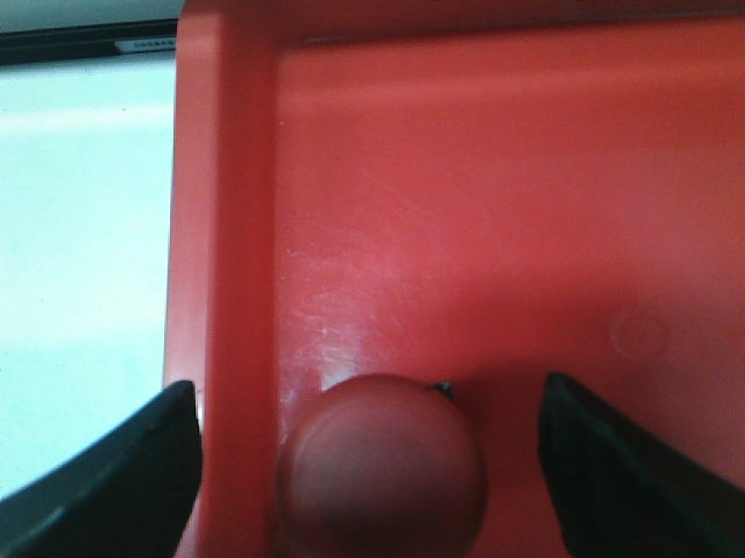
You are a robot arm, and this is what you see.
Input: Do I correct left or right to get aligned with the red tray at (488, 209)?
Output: right
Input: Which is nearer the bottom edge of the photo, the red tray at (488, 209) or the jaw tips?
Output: the jaw tips
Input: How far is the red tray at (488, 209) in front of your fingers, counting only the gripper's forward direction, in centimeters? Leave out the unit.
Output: 8.6
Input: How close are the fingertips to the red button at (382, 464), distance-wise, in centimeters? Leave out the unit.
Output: 1.5
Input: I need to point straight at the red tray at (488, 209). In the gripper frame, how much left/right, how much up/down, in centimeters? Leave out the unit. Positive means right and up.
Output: [3.6, 2.2]
